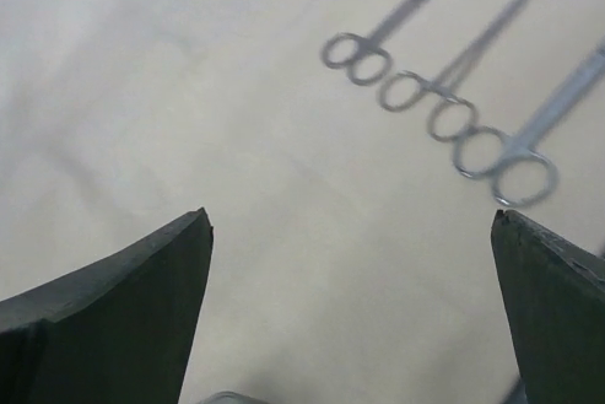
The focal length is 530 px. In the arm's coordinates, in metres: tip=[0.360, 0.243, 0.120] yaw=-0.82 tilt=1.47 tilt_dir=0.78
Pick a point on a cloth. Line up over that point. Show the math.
Cloth: pixel (129, 100)
Spot straight below the gripper: (424, 326)
Offset right in the picture ≈ -0.206 m
Offset up in the picture ≈ 0.180 m
Picture right, in the arm's axes = (cos(yaw), sin(yaw)) = (cos(-0.82), sin(-0.82)) = (0.682, -0.731)
Picture up, in the arm's axes = (-sin(yaw), cos(yaw)) = (0.731, 0.682)
Move = offset right * picture right + offset up * picture up = -0.206 * (0.682, -0.731) + 0.180 * (0.731, 0.682) = (-0.009, 0.273) m
New position = tip + move = (0.360, 0.243) + (-0.009, 0.273) = (0.351, 0.516) m
Distance to move = sqrt((-0.009)^2 + 0.273^2) = 0.273 m
Lined up before moving (within 0.02 m)? 0.273 >= 0.02, so no
